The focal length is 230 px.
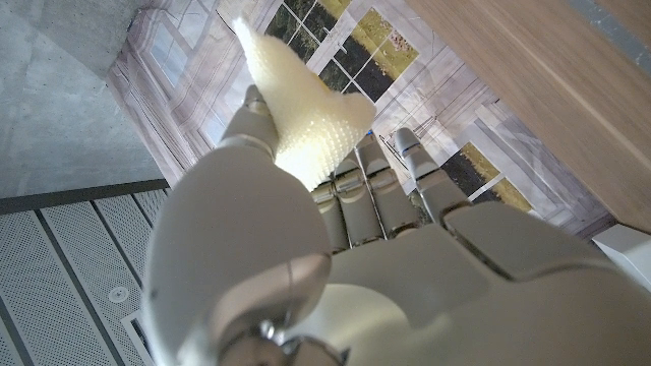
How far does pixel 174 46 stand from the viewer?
73.3cm

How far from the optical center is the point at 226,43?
2.140ft

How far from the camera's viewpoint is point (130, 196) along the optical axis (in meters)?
1.324

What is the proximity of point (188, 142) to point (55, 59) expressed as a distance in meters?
0.507

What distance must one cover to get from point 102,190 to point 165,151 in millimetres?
798

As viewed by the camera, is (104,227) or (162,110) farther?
(104,227)

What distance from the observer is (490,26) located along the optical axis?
314 mm

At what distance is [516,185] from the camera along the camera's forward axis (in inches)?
17.29

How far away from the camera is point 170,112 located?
76.8 cm

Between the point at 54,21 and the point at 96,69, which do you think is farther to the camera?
the point at 96,69

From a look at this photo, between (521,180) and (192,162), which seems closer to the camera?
(521,180)

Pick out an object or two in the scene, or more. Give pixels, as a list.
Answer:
- sponge [300,112]

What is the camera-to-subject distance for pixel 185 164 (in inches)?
30.06

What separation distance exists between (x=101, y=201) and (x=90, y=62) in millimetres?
721

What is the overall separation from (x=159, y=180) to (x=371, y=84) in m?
1.526

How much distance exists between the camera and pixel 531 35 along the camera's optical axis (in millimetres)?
267

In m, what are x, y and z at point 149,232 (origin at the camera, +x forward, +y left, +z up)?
(1.306, 0.990, -0.230)

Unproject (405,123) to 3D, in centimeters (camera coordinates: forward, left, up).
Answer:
(49.5, -18.5, 13.2)
